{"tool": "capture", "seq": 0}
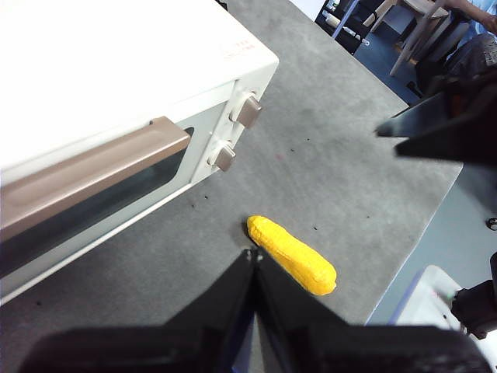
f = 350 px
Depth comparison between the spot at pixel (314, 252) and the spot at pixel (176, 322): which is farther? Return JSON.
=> {"result": "spot at pixel (314, 252)"}
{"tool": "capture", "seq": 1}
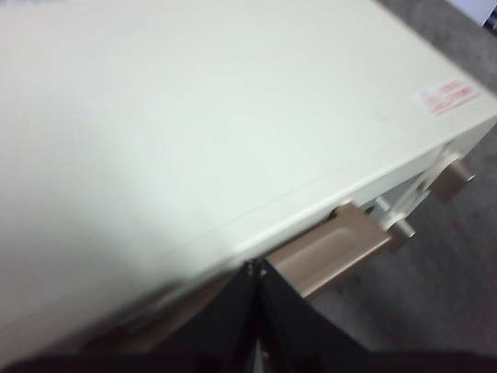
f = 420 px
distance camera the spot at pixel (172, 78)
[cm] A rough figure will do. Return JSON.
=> {"result_cm": 21}
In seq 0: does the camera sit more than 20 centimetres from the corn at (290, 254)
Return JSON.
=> {"result": true}
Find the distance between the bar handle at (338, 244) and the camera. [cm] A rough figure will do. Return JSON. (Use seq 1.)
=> {"result_cm": 18}
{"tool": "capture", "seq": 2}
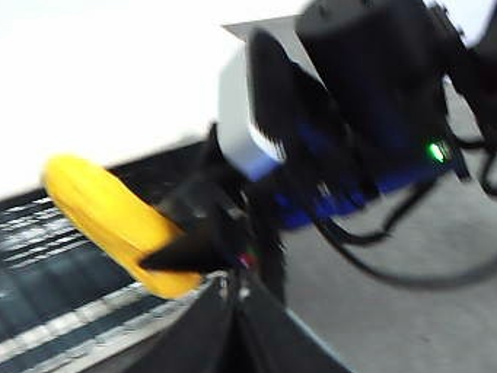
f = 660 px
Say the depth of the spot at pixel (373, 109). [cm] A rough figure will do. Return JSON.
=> {"result_cm": 34}
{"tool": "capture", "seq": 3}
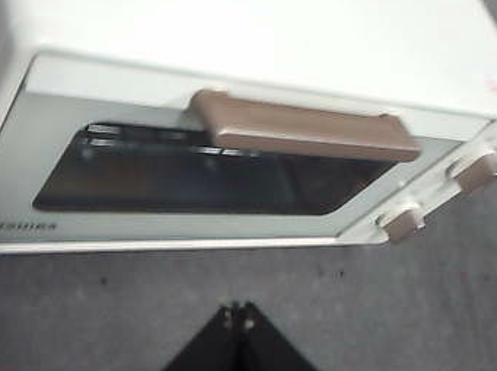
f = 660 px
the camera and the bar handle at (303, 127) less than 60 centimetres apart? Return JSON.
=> {"result": true}
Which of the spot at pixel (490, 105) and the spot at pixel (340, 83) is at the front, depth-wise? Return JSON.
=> {"result": "spot at pixel (340, 83)"}
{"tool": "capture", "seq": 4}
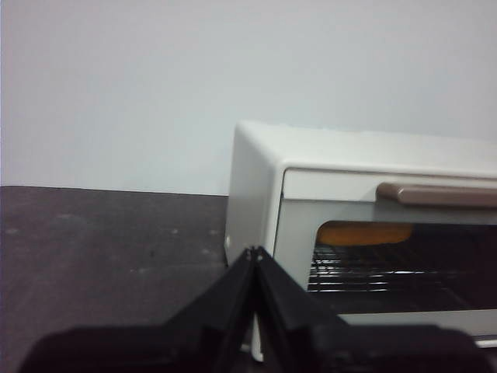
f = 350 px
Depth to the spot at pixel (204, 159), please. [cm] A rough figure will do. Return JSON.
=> {"result_cm": 75}
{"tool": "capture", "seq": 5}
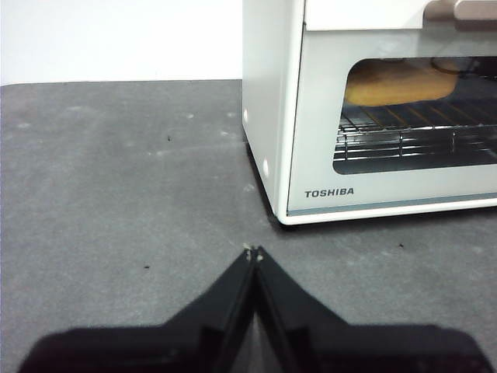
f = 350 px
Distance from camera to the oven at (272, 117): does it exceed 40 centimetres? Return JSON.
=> {"result": false}
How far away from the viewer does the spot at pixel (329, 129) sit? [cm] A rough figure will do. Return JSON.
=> {"result_cm": 25}
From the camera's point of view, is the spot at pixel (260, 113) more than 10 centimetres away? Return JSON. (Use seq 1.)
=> {"result": true}
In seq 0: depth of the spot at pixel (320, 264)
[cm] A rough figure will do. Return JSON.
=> {"result_cm": 43}
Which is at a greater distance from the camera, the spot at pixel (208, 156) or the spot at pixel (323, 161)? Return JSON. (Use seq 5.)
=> {"result": "spot at pixel (208, 156)"}
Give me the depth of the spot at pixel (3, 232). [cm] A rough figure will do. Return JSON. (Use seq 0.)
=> {"result_cm": 17}
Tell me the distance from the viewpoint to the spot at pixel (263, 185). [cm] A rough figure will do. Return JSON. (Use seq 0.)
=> {"result_cm": 52}
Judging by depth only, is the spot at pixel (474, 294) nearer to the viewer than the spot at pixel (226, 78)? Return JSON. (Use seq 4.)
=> {"result": true}
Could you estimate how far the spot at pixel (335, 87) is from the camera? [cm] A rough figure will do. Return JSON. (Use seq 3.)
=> {"result_cm": 33}
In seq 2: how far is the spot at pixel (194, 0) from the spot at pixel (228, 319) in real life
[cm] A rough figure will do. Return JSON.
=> {"result_cm": 102}
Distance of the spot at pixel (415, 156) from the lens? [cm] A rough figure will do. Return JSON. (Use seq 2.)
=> {"result_cm": 36}
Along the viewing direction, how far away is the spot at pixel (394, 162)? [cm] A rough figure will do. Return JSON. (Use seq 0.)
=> {"result_cm": 69}
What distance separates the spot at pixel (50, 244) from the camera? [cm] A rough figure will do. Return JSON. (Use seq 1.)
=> {"result_cm": 15}
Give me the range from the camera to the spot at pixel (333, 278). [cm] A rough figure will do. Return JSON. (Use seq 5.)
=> {"result_cm": 27}
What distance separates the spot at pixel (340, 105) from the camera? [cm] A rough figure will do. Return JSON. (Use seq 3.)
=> {"result_cm": 34}
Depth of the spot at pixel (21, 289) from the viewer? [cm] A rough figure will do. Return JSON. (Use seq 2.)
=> {"result_cm": 50}
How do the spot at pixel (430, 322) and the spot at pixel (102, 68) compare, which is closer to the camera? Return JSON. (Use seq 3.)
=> {"result": "spot at pixel (102, 68)"}
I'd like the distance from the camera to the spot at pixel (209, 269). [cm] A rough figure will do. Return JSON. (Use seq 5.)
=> {"result_cm": 28}
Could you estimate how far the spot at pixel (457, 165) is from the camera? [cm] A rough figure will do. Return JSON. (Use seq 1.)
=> {"result_cm": 27}
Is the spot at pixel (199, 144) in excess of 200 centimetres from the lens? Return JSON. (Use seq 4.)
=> {"result": false}
